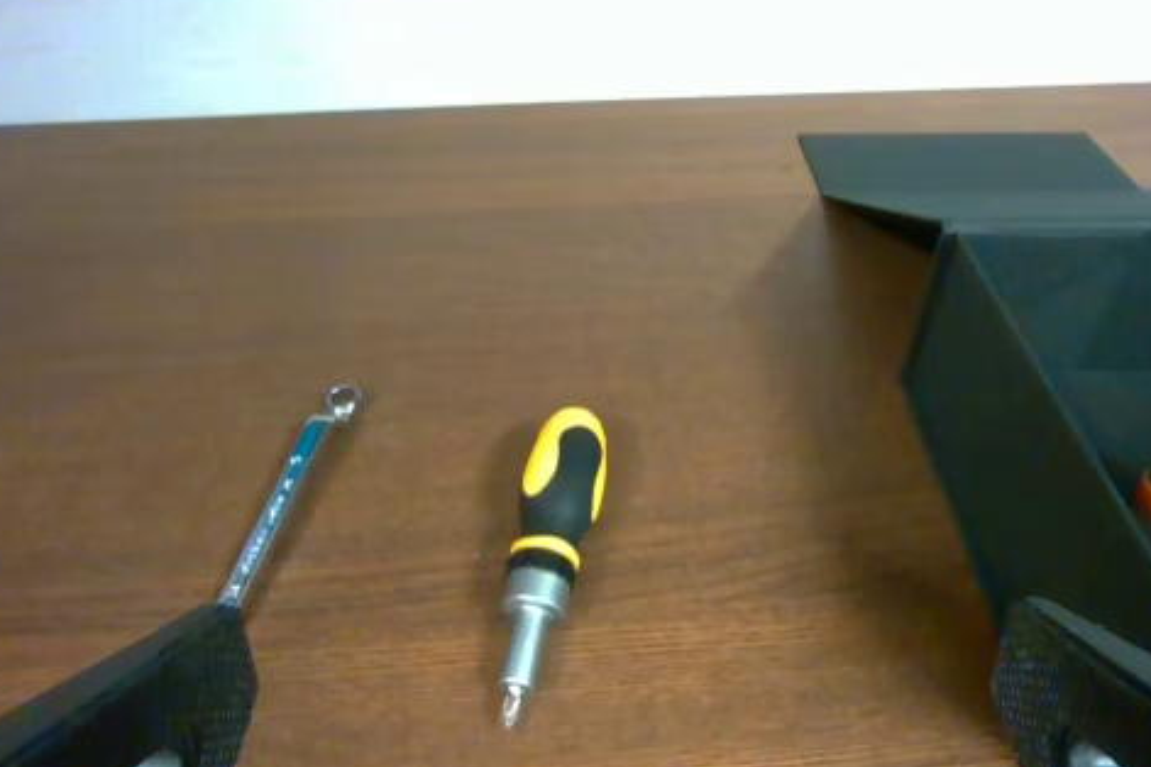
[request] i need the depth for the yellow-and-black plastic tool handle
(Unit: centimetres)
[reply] 28.6
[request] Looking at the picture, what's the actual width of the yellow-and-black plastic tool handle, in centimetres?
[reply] 2.7
